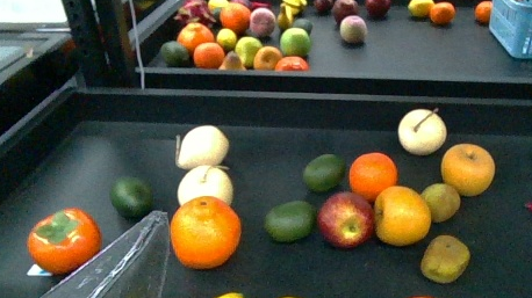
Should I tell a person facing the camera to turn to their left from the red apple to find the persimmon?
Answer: no
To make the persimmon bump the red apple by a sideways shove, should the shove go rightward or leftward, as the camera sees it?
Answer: rightward
